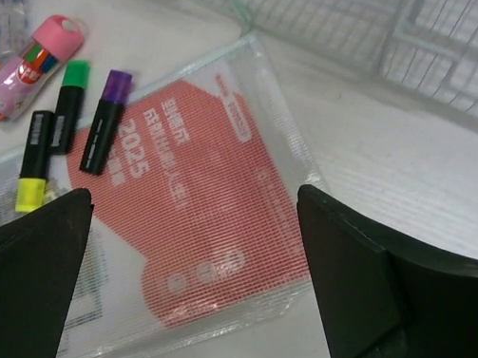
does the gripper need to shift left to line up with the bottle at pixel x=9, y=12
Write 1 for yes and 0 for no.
1
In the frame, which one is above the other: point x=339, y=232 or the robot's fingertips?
the robot's fingertips
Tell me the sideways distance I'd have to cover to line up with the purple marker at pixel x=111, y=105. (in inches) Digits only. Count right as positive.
-3.4
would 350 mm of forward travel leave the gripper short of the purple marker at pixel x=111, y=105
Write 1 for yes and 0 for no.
0
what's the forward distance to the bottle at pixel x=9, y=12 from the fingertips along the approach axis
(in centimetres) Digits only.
32.2
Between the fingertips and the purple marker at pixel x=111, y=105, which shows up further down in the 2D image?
the fingertips
